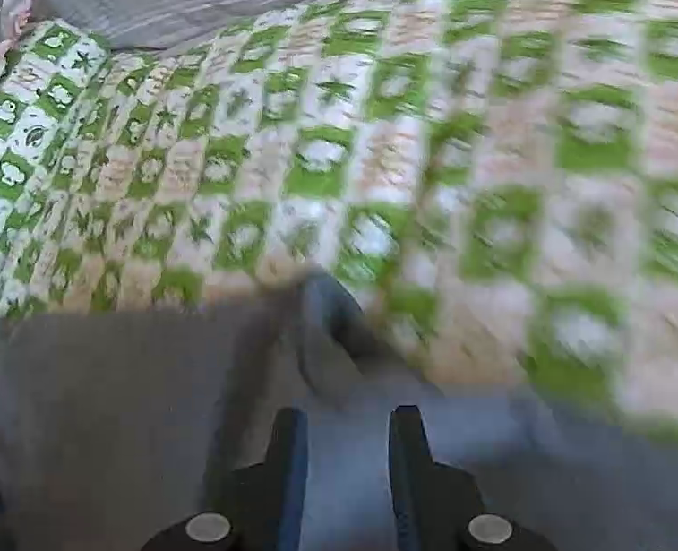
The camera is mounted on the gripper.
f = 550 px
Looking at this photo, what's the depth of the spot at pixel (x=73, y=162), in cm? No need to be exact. 47 centimeters
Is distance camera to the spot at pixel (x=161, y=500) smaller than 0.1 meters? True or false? False
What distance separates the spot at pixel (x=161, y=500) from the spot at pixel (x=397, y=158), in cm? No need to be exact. 21 centimeters
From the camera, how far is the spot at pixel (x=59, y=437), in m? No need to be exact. 0.27 meters
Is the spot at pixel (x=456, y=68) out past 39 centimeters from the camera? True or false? False
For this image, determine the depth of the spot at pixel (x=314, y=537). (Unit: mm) 179 millimeters
